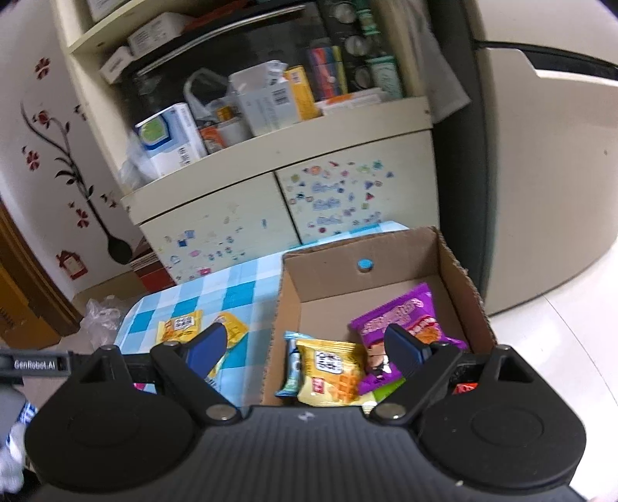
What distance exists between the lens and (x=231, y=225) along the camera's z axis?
0.472 metres

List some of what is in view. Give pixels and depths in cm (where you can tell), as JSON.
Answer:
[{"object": "light-blue packet", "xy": [292, 371], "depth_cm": 23.8}, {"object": "purple packet", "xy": [398, 317]}, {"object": "cardboard box", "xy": [456, 278], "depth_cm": 27.5}, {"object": "yellow waffle packet", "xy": [332, 371], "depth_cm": 23.6}]

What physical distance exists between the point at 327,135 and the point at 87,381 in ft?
1.370

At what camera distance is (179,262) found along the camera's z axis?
504 millimetres

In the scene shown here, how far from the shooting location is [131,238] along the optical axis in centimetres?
98.4

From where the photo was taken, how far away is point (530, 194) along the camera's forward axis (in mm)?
363

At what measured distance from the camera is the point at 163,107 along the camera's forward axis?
1.404 ft

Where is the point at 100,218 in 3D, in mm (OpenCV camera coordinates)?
(-810, -163, 920)

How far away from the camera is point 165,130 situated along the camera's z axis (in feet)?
1.292

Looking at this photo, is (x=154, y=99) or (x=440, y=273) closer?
(x=440, y=273)

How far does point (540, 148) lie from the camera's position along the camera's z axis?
31.4cm

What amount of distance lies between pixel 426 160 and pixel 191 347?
457mm

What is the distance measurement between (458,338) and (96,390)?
0.296 m

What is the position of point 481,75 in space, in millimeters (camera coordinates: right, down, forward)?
(256, -269, 297)

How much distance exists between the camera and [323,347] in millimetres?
262

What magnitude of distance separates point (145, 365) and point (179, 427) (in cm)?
4.0

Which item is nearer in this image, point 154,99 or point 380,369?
point 380,369

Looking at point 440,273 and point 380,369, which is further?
point 440,273
